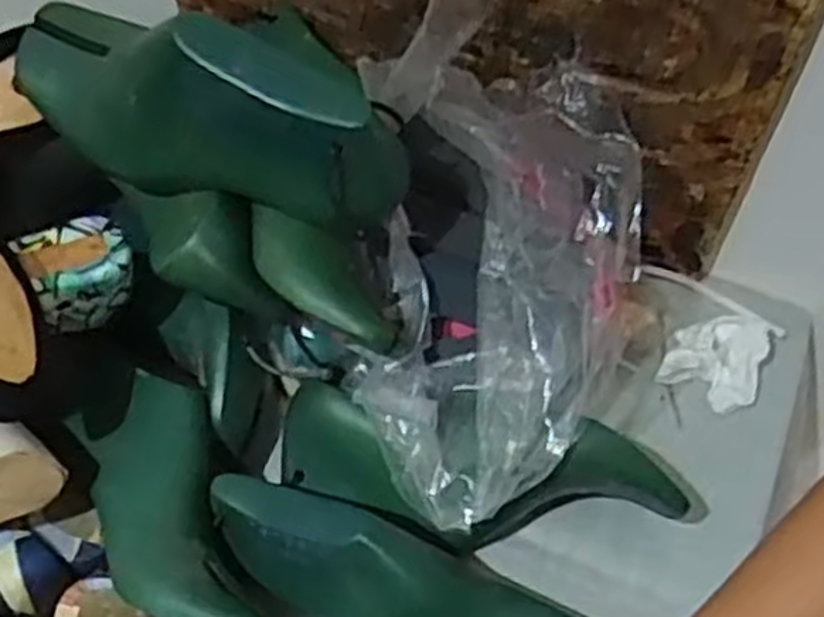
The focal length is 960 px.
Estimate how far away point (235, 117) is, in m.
0.471
